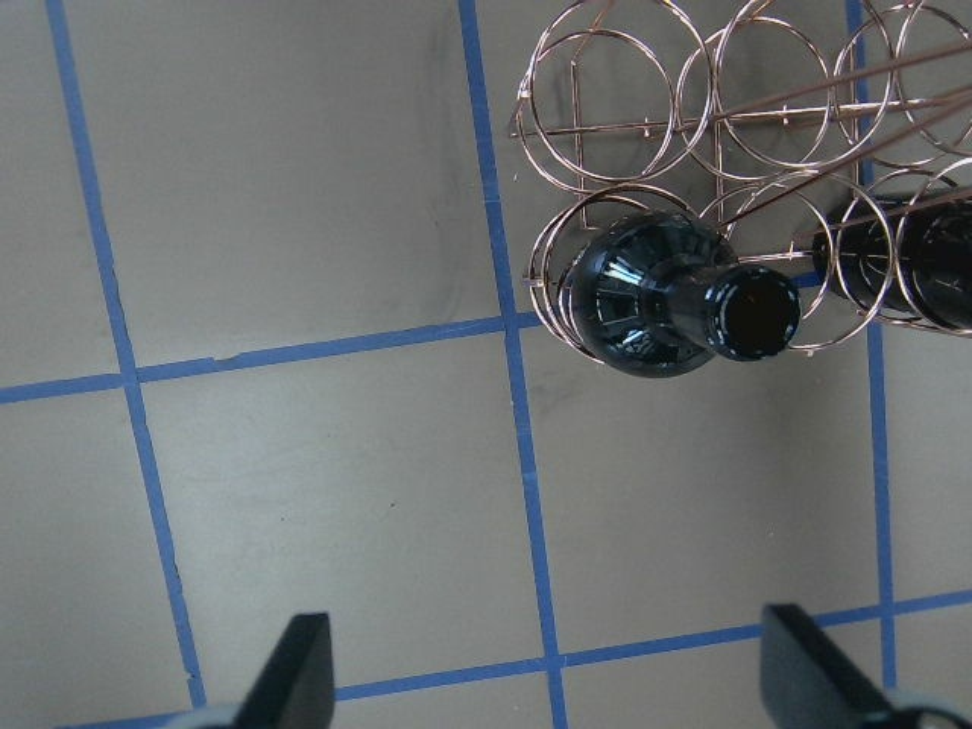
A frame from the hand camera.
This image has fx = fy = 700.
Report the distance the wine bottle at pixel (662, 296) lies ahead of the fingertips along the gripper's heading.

Around 10.0 cm

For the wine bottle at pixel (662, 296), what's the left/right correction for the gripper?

5.0 cm to the right

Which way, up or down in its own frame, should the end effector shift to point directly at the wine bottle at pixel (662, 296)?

Up

